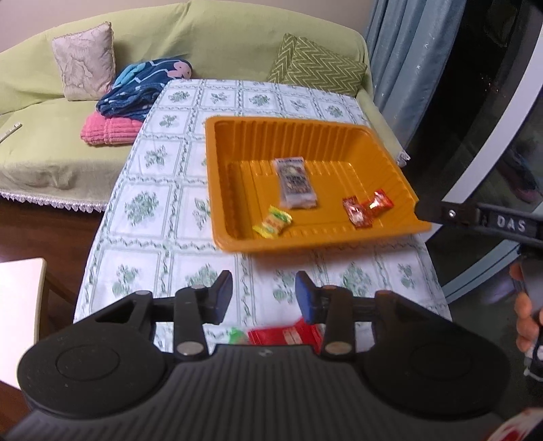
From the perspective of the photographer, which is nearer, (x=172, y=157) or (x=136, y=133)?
(x=172, y=157)

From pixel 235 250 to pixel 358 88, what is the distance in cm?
118.0

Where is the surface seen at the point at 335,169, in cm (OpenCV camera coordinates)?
(11.8, -7.6, 40.6)

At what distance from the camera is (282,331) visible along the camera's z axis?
21.8 cm

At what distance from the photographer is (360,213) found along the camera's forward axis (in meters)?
0.33

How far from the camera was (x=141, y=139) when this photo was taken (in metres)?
0.37

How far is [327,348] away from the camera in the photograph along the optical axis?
6.0cm

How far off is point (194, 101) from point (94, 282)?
398 mm

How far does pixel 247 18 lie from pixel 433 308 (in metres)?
1.26

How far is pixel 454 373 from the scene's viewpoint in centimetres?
4.0

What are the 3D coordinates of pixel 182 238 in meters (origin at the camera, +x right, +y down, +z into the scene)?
(-0.096, 0.028, 0.285)

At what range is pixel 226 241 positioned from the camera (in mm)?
217

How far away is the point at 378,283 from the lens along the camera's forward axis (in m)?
0.29

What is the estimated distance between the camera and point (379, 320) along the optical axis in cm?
7.5

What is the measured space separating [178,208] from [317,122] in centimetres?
24.2

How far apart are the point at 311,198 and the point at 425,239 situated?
1009mm

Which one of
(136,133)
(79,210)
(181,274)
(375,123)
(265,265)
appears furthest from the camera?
(79,210)

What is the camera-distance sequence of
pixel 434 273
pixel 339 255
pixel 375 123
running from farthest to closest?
pixel 375 123 > pixel 434 273 > pixel 339 255

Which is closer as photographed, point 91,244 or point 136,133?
point 136,133

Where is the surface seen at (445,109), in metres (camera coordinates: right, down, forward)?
(0.990, -0.574, 1.035)

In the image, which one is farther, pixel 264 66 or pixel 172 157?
pixel 264 66

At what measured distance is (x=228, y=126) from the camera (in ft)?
1.11

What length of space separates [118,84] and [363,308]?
113.4 cm
